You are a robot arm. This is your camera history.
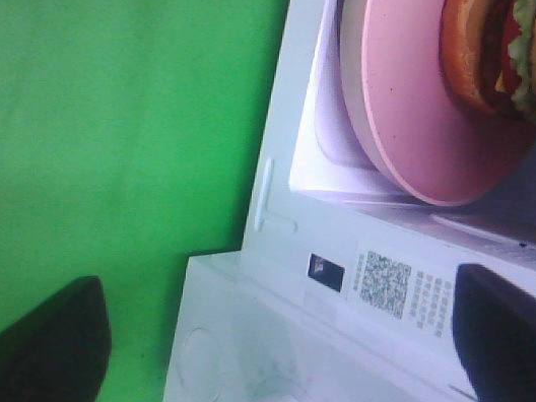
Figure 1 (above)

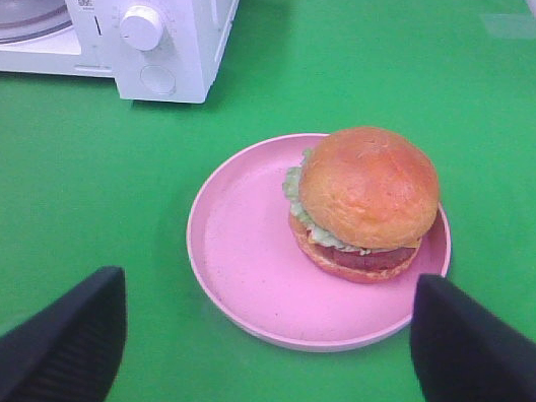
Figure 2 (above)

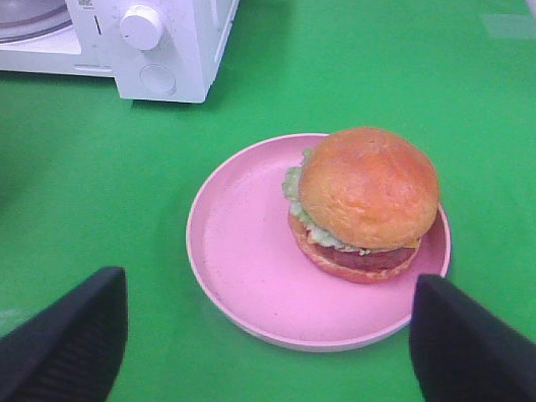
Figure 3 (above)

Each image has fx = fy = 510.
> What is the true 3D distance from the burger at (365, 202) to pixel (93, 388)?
Approximately 10.5 inches
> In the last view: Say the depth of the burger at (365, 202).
Approximately 13.6 inches
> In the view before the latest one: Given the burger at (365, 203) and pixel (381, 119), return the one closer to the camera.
The burger at (365, 203)
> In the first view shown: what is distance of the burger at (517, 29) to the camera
Approximately 10.1 inches
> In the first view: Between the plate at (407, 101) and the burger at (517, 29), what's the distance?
Approximately 2.6 inches
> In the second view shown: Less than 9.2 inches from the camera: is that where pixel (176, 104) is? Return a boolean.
False
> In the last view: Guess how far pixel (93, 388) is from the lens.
Approximately 4.0 inches
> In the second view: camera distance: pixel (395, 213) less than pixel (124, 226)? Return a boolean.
True
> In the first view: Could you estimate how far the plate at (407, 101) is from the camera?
Approximately 11.6 inches
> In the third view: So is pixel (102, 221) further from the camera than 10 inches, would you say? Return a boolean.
True
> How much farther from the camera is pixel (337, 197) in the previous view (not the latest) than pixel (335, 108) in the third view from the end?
3.3 inches
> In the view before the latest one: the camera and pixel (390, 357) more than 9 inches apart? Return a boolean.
True
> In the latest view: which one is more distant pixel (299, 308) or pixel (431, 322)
Pixel (299, 308)
